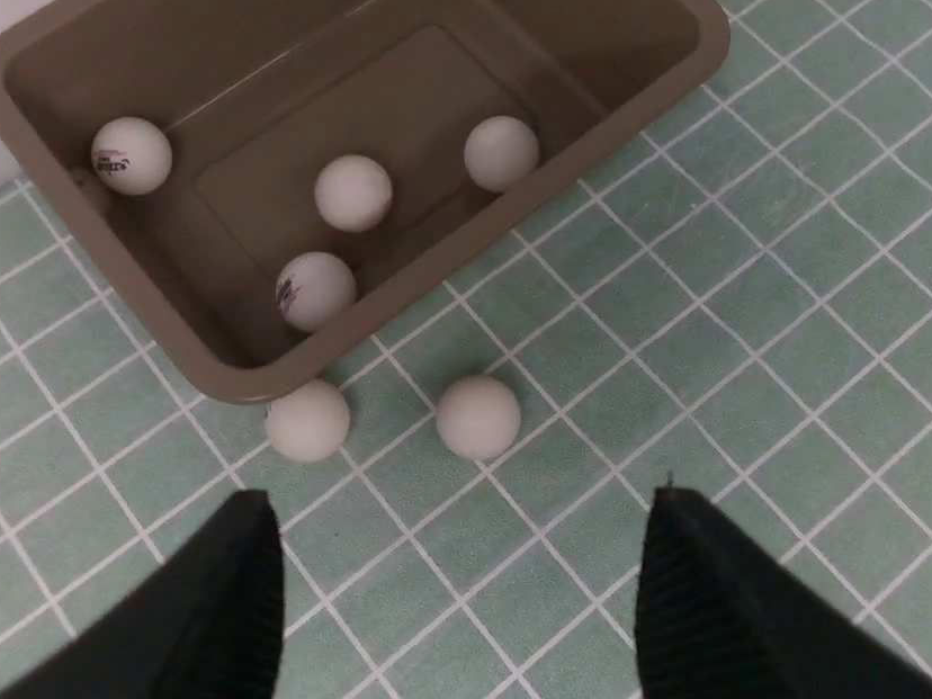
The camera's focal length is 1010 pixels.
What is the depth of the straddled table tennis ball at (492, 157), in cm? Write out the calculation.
Actual span ≈ 4.0 cm
Endpoints: (470, 175), (530, 128)
Span in the image = √((530 − 470)² + (175 − 128)²) = 76 px
Distance = focal length × actual span ÷ span in the image = 1010 × 4.0 ÷ 76 = 53.2 cm
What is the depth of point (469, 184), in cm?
55.3
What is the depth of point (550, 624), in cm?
46.1
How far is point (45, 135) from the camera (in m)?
0.51
